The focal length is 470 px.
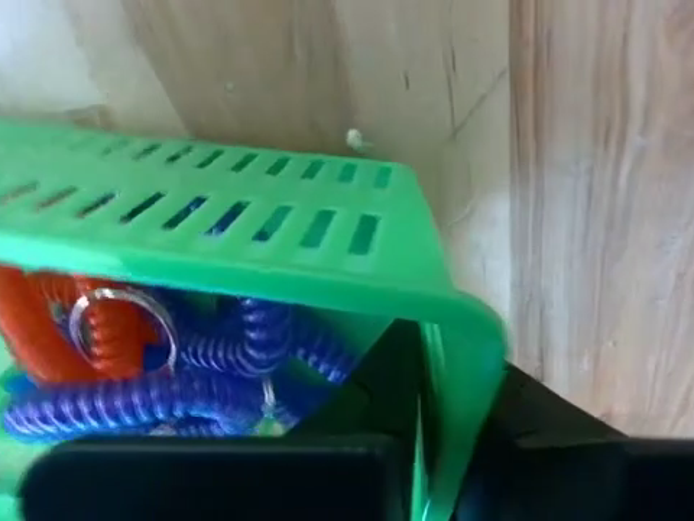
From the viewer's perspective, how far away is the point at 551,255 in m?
0.110

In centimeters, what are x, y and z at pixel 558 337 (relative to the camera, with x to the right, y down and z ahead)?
(5.9, 2.1, 12.5)

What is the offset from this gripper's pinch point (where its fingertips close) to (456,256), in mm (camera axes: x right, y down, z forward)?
(10, -21, 6)

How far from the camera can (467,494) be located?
0.244ft

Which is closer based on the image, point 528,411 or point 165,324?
point 528,411

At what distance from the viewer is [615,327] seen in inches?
4.72

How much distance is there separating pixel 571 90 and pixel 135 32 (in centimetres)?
8.6

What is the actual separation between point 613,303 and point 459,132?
6.2 cm

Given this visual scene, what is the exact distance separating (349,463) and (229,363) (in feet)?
0.274

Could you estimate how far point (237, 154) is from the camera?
0.102 metres

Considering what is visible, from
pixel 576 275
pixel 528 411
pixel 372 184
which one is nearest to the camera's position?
pixel 528 411

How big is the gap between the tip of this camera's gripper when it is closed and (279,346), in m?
0.033

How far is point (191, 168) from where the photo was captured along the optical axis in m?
0.092

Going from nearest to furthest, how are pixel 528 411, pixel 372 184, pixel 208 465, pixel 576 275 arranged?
pixel 208 465 → pixel 528 411 → pixel 372 184 → pixel 576 275

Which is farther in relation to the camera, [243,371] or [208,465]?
[243,371]

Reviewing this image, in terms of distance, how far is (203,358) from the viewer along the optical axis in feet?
0.376

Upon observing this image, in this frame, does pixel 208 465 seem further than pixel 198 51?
No

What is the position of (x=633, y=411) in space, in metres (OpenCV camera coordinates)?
(0.089, 0.047, 0.139)

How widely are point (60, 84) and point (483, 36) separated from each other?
0.090 m

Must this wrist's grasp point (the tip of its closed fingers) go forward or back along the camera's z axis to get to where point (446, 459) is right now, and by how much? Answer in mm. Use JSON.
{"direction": "back", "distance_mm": 38}

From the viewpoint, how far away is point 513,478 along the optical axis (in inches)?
2.20

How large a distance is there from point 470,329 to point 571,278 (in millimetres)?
69

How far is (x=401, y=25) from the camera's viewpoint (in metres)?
0.086

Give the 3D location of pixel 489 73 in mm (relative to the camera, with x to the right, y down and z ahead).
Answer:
(27, -36, 88)

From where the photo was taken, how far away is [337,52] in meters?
0.090

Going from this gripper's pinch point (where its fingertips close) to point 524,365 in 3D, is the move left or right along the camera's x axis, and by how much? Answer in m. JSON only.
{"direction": "right", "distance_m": 0.035}

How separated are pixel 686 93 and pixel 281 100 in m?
0.079
